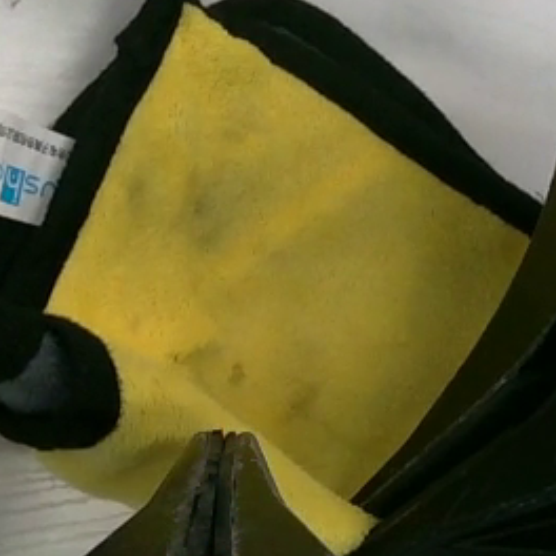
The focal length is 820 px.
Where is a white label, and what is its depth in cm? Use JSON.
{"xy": [17, 163], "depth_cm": 17.7}
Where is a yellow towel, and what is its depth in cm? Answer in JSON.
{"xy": [281, 285], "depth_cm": 21.4}
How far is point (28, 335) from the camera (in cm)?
15.2
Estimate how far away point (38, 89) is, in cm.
18.6
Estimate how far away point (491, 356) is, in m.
0.17
